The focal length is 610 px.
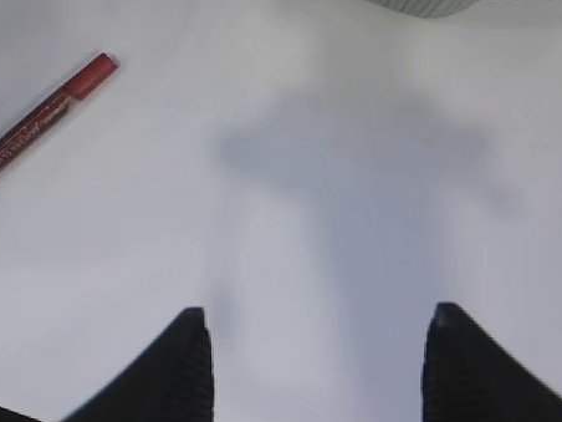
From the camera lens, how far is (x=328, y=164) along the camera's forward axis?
39.3cm

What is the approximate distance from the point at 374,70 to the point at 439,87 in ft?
0.146

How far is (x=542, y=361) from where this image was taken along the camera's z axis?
37.8 cm

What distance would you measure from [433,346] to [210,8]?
1.123 ft

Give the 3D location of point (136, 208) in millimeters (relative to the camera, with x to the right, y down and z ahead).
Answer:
(-91, -2, 394)

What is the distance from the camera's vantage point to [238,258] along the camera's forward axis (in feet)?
1.277

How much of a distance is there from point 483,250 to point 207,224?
0.582 ft

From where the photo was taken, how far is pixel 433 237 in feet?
1.270

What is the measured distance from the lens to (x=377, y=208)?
0.390 m

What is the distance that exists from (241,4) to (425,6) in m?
0.121

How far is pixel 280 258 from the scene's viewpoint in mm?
388

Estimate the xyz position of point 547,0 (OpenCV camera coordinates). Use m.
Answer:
(0.180, -0.142, 0.400)

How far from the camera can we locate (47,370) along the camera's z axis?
386 mm

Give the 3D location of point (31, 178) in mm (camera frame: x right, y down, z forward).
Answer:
(-156, -21, 397)

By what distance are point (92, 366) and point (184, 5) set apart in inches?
9.29

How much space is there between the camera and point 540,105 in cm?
39.3

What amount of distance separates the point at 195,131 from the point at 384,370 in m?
0.193

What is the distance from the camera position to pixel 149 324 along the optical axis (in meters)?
0.387
